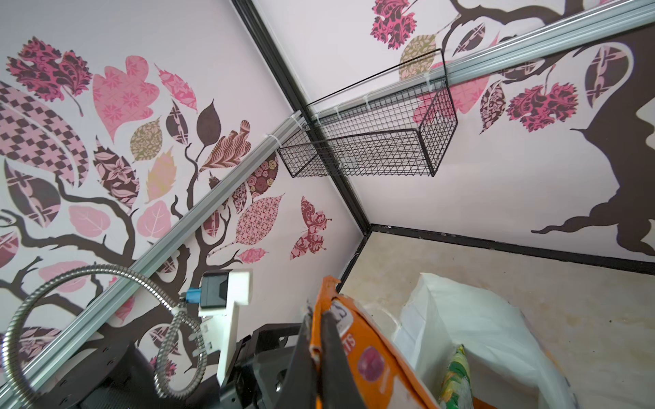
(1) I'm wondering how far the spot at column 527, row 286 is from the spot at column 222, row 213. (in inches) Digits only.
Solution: 26.3
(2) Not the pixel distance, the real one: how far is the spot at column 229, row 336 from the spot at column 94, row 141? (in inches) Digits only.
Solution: 15.8
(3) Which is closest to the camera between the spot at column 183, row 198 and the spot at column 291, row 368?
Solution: spot at column 291, row 368
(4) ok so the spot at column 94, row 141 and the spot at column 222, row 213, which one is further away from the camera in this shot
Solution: spot at column 222, row 213
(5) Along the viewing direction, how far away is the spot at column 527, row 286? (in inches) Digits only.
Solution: 18.5
